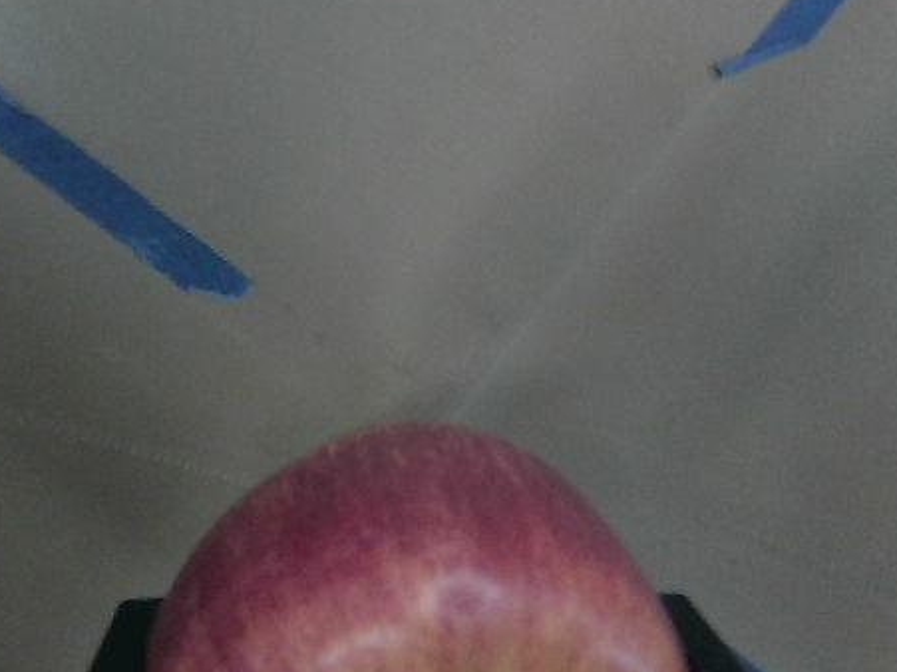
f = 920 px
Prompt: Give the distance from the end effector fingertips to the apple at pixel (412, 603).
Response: I'd put it at 44 millimeters.

